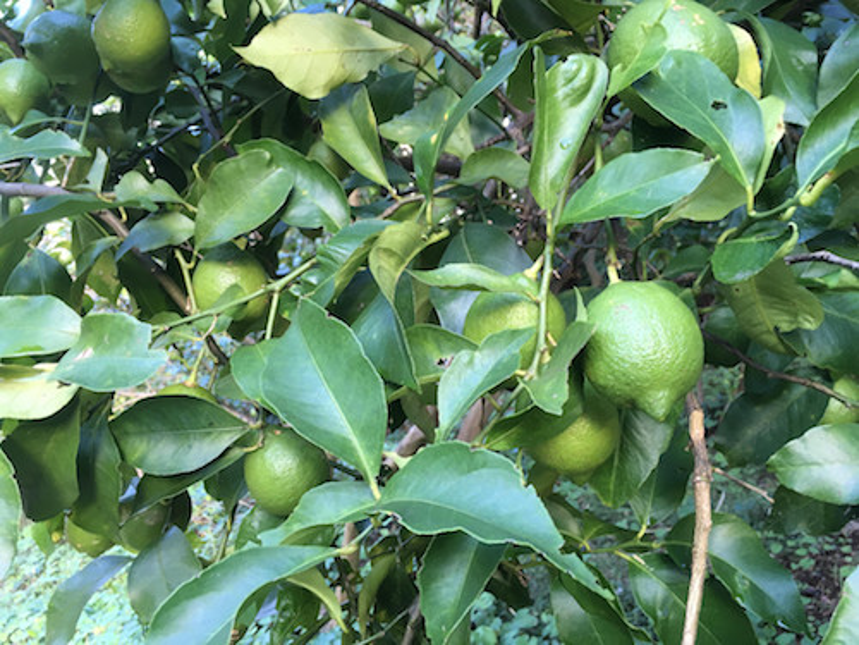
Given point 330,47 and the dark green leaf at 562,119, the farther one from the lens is point 330,47.
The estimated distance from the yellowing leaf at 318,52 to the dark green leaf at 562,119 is 0.212 metres.
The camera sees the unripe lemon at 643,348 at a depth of 0.495 metres.
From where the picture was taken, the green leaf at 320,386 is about 0.510 metres away.
